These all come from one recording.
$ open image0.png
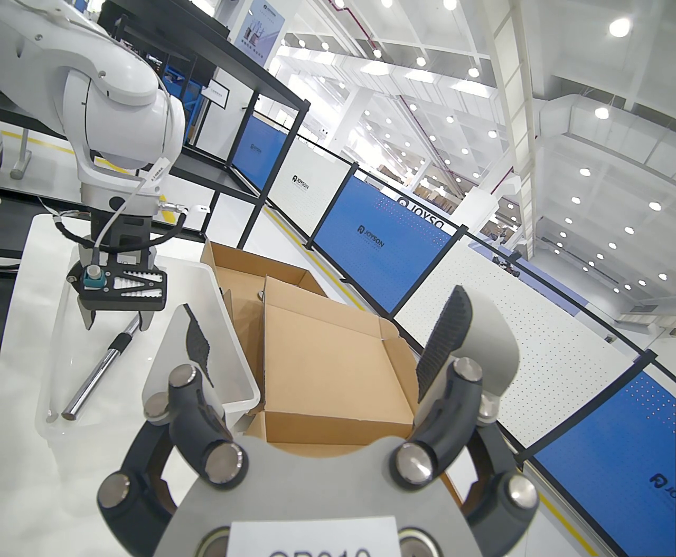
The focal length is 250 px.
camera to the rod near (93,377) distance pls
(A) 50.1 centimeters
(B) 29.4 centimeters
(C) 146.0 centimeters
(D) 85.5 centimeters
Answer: B
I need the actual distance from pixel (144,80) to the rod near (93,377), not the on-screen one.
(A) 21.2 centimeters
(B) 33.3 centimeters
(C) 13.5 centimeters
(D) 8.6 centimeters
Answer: B
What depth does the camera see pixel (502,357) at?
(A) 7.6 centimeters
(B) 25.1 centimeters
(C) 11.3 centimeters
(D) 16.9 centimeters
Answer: A
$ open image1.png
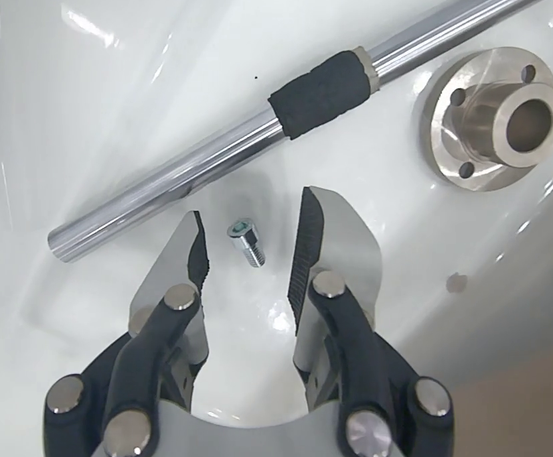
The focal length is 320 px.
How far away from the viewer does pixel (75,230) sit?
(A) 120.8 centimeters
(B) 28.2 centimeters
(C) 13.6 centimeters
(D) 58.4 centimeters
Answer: C
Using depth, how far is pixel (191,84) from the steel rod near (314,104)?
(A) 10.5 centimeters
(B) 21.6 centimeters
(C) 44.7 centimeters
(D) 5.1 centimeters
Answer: D
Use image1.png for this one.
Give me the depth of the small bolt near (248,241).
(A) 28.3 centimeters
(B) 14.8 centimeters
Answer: B
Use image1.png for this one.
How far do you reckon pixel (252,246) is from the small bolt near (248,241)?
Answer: 0.4 centimeters
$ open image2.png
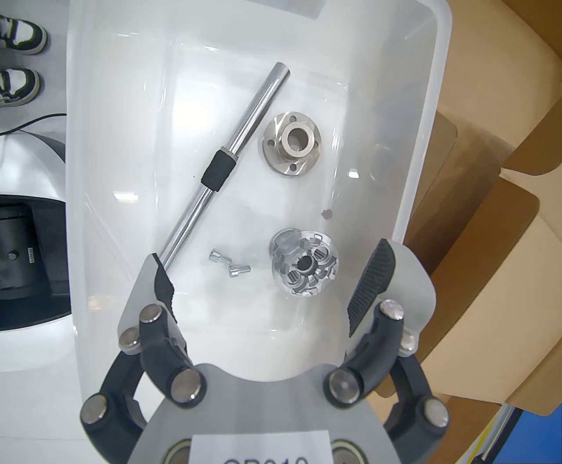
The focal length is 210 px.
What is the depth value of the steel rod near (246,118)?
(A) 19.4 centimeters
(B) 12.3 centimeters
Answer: A
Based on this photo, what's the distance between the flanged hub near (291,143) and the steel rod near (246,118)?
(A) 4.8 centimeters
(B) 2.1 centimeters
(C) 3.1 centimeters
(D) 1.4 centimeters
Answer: A
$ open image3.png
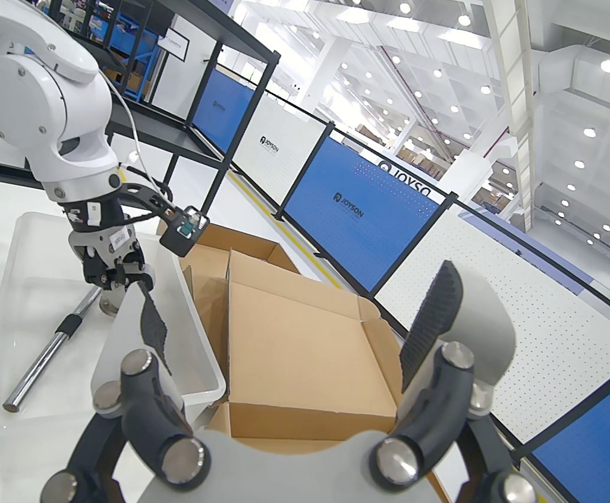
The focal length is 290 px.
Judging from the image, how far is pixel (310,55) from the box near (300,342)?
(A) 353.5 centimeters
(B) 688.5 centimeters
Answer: B
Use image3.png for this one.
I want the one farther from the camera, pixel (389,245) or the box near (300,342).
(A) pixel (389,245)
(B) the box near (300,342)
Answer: A
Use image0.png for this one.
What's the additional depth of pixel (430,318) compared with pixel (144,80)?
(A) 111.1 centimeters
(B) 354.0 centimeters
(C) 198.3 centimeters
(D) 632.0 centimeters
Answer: C
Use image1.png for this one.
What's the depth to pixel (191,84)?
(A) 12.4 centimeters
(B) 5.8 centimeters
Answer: A
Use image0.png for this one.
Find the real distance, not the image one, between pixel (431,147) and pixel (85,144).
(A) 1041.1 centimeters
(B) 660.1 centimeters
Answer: B
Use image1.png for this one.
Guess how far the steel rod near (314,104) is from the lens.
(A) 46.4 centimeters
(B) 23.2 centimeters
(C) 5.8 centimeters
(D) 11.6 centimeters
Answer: D
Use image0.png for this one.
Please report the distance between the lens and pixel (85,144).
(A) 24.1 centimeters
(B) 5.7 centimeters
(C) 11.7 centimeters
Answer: A
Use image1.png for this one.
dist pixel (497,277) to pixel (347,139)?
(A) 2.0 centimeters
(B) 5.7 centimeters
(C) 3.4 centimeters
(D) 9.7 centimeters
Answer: D
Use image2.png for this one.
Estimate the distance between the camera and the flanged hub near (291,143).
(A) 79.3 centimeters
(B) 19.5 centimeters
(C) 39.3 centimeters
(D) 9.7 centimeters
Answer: B
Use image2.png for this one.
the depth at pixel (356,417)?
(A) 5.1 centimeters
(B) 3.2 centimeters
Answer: A
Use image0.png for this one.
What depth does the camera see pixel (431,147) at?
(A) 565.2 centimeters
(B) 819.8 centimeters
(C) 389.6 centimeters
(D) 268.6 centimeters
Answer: A
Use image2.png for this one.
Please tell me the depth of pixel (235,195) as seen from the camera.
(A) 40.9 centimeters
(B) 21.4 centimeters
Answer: B
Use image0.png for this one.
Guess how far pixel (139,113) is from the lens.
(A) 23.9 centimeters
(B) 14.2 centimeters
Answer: A
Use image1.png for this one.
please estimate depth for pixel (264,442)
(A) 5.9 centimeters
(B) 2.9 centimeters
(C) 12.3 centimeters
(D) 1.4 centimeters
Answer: A
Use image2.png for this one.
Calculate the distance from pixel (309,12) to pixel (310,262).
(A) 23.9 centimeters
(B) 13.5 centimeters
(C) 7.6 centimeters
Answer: A
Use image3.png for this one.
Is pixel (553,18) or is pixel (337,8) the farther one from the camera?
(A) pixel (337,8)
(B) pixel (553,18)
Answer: A
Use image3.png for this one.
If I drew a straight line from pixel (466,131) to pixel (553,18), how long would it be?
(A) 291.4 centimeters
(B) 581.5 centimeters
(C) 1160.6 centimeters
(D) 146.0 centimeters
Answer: A
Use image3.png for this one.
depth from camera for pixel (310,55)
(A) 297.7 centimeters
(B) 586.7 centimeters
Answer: B
